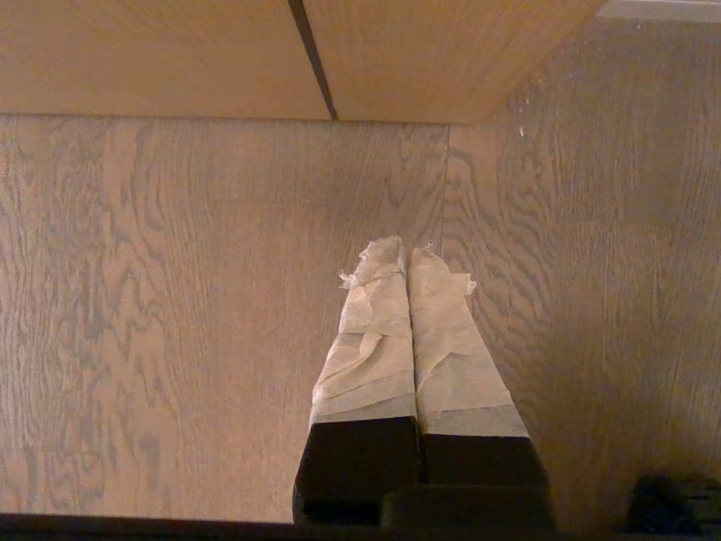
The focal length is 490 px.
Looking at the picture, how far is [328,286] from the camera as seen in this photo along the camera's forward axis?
556 mm

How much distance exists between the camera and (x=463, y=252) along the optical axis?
549mm

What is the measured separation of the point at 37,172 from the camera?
548 millimetres

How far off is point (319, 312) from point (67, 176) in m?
0.325

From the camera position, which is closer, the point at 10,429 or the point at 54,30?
the point at 54,30

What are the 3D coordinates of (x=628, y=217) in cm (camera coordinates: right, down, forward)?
(29.7, -5.9, 54.5)

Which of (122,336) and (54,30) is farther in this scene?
(122,336)

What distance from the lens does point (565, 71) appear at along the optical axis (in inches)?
20.92

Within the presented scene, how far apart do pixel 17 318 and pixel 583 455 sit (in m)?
0.684

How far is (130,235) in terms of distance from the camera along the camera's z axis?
0.553 meters

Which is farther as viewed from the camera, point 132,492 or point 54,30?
point 132,492

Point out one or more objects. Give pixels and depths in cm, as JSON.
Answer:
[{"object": "wooden cabinet panel", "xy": [97, 52], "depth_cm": 33.3}]

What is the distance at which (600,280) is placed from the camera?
55.1 cm

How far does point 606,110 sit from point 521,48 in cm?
28.5

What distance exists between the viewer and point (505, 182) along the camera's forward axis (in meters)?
0.542

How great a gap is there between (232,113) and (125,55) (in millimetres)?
167

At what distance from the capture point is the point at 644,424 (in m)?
0.566

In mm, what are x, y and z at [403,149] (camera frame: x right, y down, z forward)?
(47, -132, 540)
